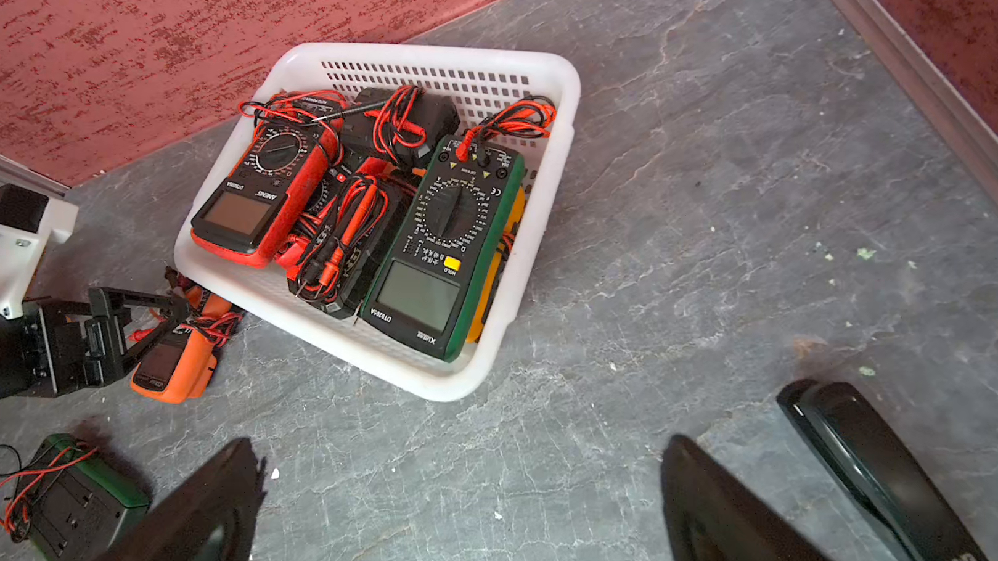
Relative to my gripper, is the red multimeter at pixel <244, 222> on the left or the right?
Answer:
Left
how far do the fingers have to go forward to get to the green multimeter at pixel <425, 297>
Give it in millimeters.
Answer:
205 mm
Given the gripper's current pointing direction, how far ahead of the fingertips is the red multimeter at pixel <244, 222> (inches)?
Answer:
10.9 in
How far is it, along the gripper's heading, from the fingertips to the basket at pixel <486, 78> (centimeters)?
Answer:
32.9 cm
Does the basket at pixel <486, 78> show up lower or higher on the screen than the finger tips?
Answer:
Higher
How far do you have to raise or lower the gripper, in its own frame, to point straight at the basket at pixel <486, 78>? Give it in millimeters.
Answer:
Up by 33 mm
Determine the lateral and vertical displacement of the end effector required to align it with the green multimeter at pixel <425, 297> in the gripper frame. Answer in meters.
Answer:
Left by 0.024 m, then down by 0.103 m
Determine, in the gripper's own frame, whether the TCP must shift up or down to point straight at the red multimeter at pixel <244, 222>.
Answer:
Down
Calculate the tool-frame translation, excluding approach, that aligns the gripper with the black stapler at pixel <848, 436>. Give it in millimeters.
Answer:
Right by 223 mm, then down by 116 mm
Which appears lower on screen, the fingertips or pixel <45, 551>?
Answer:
Pixel <45, 551>
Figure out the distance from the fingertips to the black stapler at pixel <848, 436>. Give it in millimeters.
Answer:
270 mm
